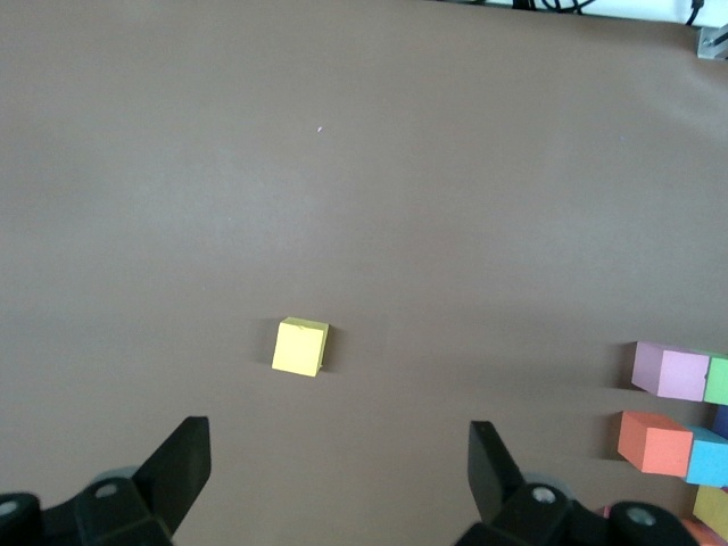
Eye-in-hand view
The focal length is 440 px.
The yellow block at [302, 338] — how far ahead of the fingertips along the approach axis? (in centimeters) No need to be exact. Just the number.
41
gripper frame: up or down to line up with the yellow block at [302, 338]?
down
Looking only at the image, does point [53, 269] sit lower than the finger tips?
no
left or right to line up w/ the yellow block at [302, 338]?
left
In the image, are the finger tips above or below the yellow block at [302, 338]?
below
